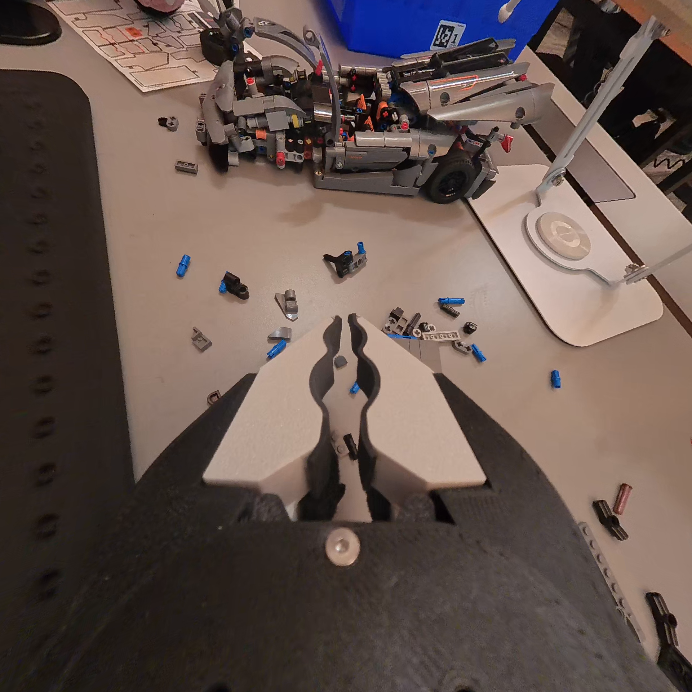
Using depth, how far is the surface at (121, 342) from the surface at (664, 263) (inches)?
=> 17 inches
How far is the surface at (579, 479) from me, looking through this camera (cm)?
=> 21 centimetres
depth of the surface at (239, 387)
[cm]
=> 9 centimetres
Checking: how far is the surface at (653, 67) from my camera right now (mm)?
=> 1280 millimetres
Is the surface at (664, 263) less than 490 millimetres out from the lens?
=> yes
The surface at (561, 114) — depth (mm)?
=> 450 millimetres
